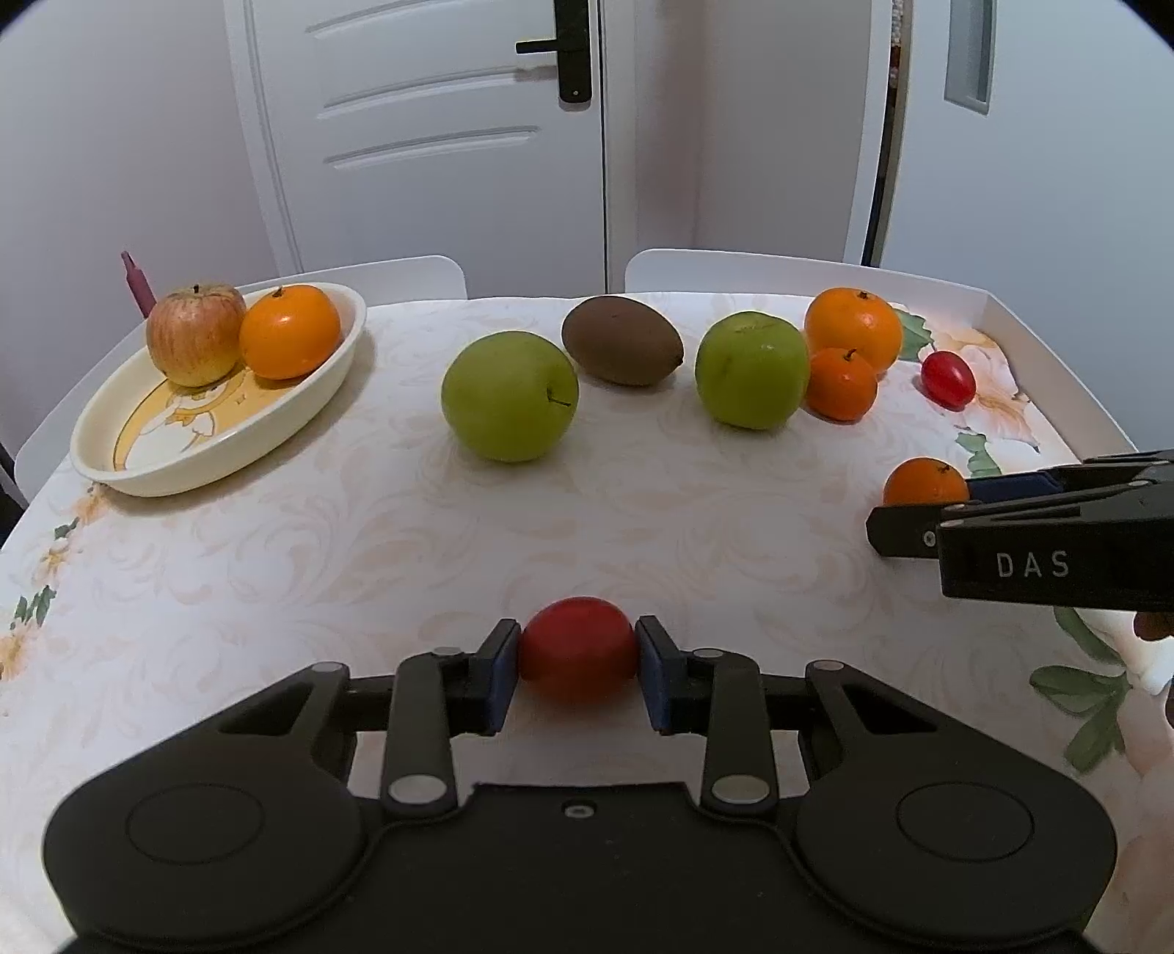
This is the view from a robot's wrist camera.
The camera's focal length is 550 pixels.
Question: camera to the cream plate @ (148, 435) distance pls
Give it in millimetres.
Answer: 257mm

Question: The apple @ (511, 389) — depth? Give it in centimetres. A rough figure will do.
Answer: 20cm

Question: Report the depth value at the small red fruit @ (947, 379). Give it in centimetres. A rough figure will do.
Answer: 25cm

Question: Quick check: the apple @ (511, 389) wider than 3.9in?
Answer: no

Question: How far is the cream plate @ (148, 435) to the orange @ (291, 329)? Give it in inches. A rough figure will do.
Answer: 5in

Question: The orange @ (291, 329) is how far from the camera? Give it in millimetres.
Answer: 256mm

